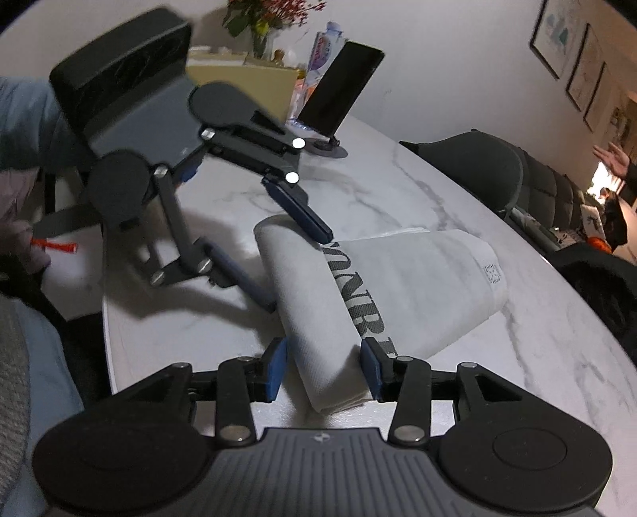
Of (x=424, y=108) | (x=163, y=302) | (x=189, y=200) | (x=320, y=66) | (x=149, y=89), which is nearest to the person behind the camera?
(x=149, y=89)

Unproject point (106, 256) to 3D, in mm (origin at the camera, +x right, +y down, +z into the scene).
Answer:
(-175, -16, 195)

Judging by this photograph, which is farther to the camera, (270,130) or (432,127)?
(432,127)

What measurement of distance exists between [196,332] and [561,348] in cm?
36.8

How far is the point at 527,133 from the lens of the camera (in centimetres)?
143.1

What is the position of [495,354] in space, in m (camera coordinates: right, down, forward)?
(0.153, 0.069, 0.223)

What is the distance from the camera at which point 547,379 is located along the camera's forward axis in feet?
0.700

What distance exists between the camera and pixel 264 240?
18.2cm

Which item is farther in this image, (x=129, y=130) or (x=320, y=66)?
(x=320, y=66)

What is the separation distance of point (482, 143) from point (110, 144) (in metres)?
1.294

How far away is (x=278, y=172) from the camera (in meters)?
0.173

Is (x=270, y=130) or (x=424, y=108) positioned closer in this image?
(x=270, y=130)

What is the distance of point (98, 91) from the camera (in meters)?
0.100

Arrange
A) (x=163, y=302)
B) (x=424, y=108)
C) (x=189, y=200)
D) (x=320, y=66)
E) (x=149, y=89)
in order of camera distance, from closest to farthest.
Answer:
(x=149, y=89) < (x=163, y=302) < (x=189, y=200) < (x=320, y=66) < (x=424, y=108)

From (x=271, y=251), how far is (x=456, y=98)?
1.341 m

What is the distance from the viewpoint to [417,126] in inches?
43.24

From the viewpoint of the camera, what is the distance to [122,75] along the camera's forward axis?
4.13 inches

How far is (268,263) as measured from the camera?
0.178 m

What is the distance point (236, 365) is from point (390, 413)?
11.6 centimetres

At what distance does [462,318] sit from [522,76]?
173.7 cm

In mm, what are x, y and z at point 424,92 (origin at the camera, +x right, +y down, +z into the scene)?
(422, -752, 985)

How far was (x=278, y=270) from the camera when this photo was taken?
0.171 metres

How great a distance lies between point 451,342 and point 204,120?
0.230 meters
